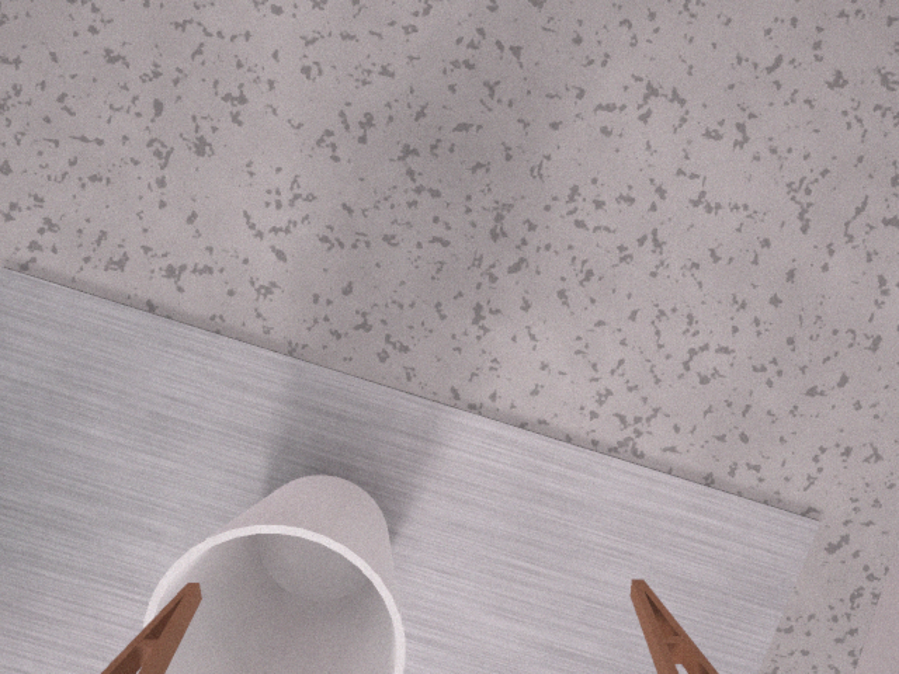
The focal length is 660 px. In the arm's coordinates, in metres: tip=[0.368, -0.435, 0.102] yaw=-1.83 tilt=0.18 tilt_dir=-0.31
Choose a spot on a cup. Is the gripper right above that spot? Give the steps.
Cup: pixel (292, 589)
Spot straight below the gripper: (432, 413)
Gap right in the image ≈ -0.068 m
Gap up in the image ≈ -0.083 m
Image right, in the arm's axes = (cos(yaw), sin(yaw)) = (cos(-1.83), sin(-1.83)) = (-0.256, -0.967)
Image up, in the arm's axes = (-sin(yaw), cos(yaw)) = (0.967, -0.256)
Move = gap right × image right + gap up × image up = -0.068 × (-0.256, -0.967) + (-0.083) × (0.967, -0.256) = (-0.063, 0.087) m
Target = tip + move = (0.368, -0.435) + (-0.063, 0.087) = (0.305, -0.348) m
Length of the move = √((-0.063)² + 0.087²) = 0.107 m
Lined up (within 0.02 m)? 0.107 ≥ 0.02, so no
